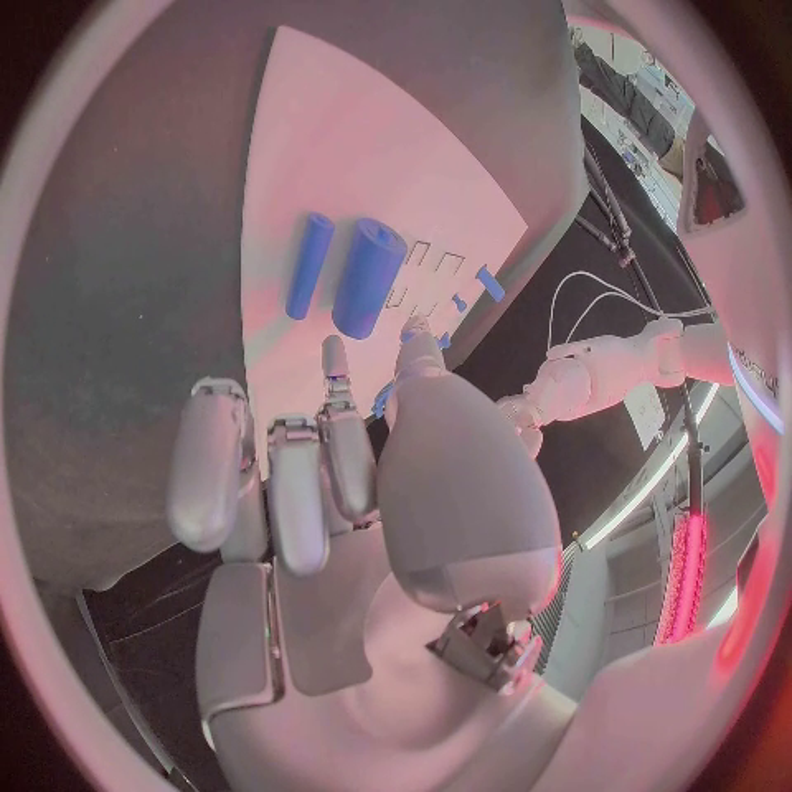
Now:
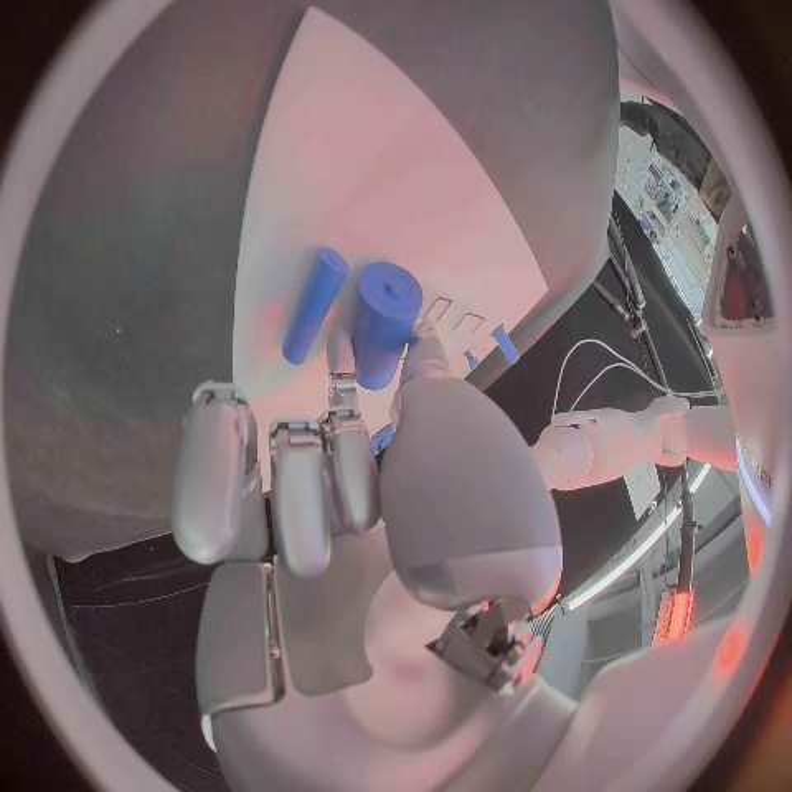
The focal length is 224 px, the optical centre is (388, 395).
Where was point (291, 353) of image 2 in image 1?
[293, 311]
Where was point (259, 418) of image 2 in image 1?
[269, 381]
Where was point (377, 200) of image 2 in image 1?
[352, 166]
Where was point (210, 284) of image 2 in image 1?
[220, 259]
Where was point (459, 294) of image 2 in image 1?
[437, 240]
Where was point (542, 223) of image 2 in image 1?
[509, 163]
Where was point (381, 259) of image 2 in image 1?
[362, 215]
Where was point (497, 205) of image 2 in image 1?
[460, 152]
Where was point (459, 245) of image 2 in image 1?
[430, 193]
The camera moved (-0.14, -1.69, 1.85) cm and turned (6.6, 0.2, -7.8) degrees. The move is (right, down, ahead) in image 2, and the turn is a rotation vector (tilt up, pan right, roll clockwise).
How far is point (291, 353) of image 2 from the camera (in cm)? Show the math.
Same point in image 1: (293, 311)
Lens distortion: too large to triangulate
Estimated depth ≈ 10.3 cm
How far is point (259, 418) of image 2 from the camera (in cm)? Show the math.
Same point in image 1: (269, 381)
Lens distortion: too large to triangulate
Estimated depth ≈ 15.4 cm
